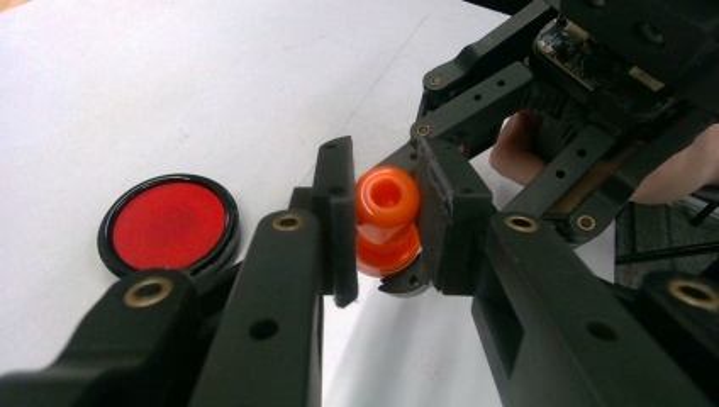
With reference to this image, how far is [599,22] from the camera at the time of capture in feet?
0.371

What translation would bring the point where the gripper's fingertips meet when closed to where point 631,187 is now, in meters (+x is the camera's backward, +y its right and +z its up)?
(-0.004, 0.078, 0.000)

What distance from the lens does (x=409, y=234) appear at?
0.109 m

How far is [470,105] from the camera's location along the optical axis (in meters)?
0.135

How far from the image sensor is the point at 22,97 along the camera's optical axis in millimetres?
247

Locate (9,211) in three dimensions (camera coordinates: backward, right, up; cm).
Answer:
(-19.8, -19.0, -0.4)

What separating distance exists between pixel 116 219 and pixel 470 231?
0.185 meters

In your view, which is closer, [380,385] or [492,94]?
[492,94]

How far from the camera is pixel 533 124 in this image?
176mm

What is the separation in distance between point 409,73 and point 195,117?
0.585 feet

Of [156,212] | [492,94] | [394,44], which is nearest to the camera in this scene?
[492,94]

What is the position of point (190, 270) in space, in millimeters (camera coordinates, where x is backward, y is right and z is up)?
(-178, -82, -32)

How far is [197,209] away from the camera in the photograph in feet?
0.656

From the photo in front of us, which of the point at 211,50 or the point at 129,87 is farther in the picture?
the point at 211,50

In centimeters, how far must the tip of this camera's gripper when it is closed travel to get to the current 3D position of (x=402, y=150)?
3.5

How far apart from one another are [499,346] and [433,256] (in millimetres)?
25

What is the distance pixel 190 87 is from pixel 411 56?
191 mm

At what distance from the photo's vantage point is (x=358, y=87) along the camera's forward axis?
0.987 ft

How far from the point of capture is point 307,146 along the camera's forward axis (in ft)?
0.836

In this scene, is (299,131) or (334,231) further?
(299,131)

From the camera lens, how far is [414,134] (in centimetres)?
13.7

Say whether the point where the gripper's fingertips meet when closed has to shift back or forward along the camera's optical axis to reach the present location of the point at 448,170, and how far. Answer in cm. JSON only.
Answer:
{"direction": "back", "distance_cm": 1.8}

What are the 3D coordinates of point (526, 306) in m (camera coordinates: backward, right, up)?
(-0.061, 0.028, -0.017)

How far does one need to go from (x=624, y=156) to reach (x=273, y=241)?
12.1cm

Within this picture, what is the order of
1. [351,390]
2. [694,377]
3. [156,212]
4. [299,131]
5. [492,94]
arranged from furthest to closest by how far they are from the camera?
[299,131] > [156,212] > [351,390] > [492,94] > [694,377]

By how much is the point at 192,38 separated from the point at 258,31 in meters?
0.056

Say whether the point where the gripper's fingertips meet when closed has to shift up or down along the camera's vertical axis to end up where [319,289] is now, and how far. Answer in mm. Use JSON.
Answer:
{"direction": "down", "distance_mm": 20}
